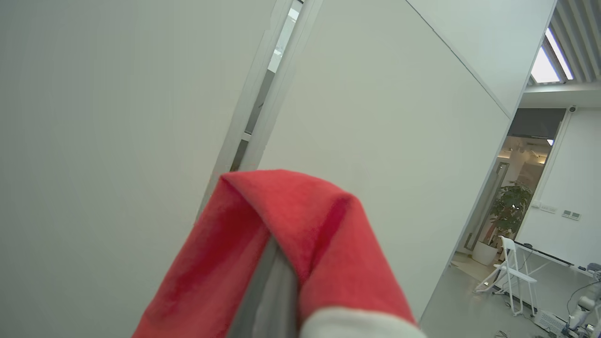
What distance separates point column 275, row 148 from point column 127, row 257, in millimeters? about 385mm
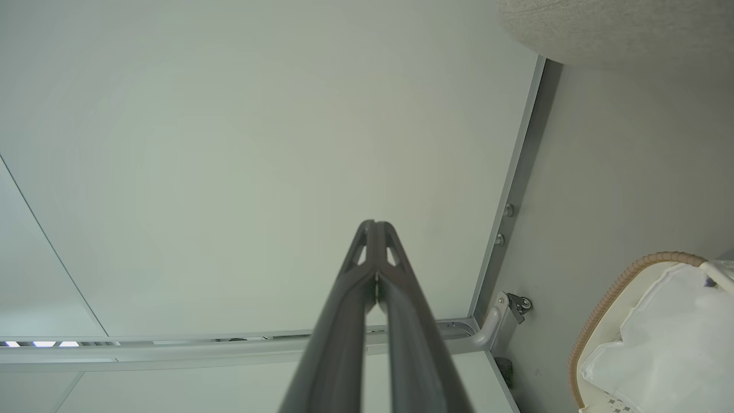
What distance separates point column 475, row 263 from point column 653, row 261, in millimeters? about 560mm
